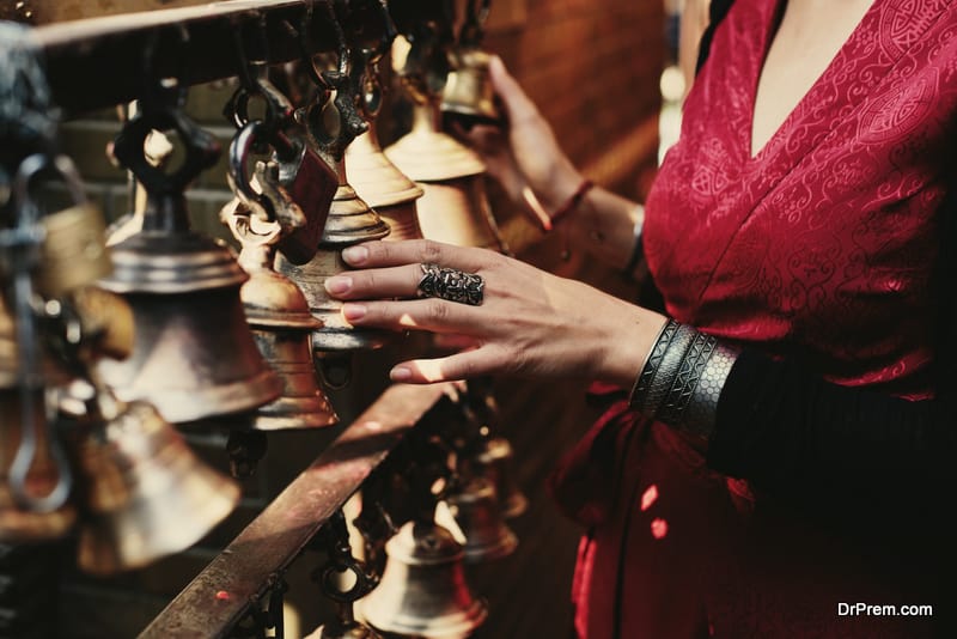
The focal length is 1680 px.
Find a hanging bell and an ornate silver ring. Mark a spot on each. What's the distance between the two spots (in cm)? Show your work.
Hanging bell: at (181, 292), depth ≈ 75.8 cm
Ornate silver ring: at (451, 285), depth ≈ 96.2 cm
Difference in the image plane ≈ 11.9 cm
Depth difference = 96.2 − 75.8 = 20.4 cm
Straight-line distance = √(difference in the image plane² + depth difference²) = √(11.9² + 20.4²) = 23.6 cm
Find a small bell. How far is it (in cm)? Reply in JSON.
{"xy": [278, 329], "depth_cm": 86.9}
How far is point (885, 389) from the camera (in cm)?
107.2
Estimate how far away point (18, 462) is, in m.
0.685
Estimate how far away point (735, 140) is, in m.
1.191
